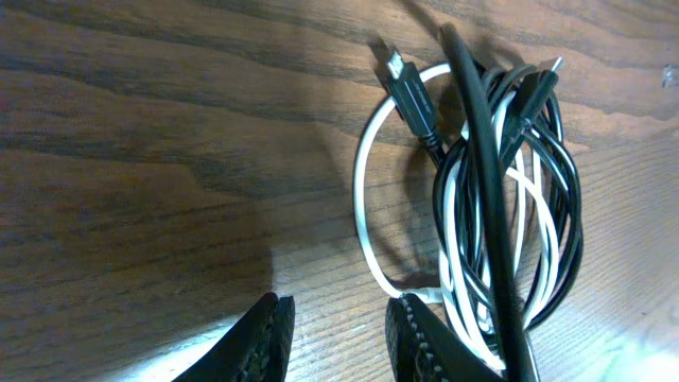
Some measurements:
For the fingertips to be even with the black USB plug seen at (408, 93), the arm must advance 4 cm.
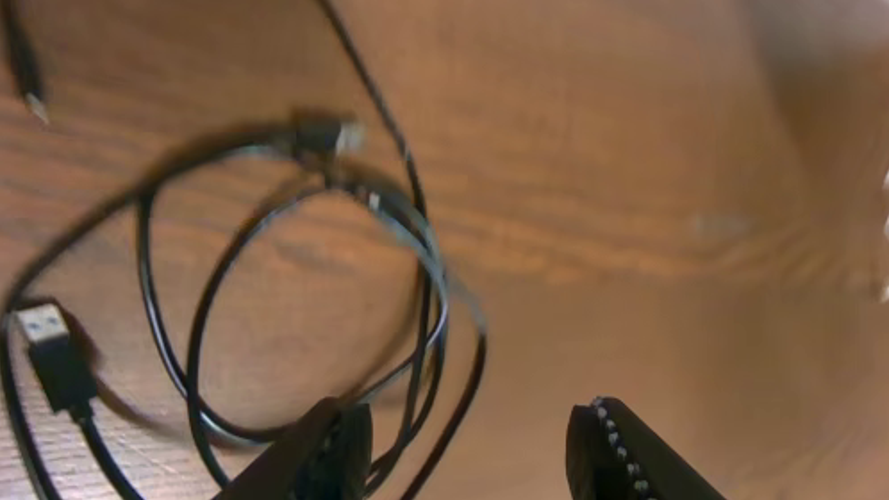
For the fingertips to be even with the black USB plug seen at (58, 358), the arm must advance 10 cm.
